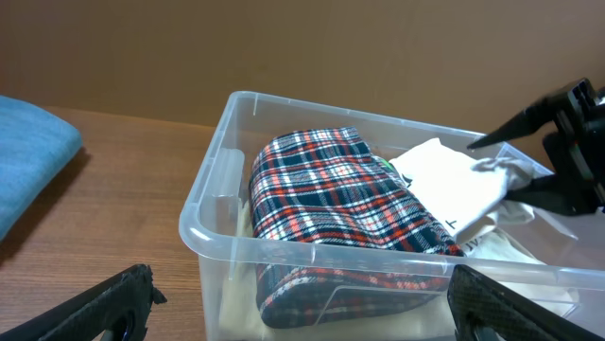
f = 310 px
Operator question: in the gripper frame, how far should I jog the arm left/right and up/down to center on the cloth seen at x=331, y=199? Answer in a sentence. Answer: To line the gripper up with the cloth seen at x=331, y=199 in its own frame, it should move 0.024 m right and 0.070 m down.
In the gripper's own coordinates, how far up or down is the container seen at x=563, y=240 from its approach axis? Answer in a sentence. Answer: The up/down offset of the container seen at x=563, y=240 from the tool axis, in gripper coordinates, is 0.134 m down.
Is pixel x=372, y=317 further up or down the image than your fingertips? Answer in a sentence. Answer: Pixel x=372, y=317 is further down in the image.
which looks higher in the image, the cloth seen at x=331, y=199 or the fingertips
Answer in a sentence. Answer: The cloth seen at x=331, y=199 is higher in the image.
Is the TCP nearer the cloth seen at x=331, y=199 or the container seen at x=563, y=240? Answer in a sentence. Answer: Weighing the cloth seen at x=331, y=199 against the container, the one closer to the hand is the cloth.
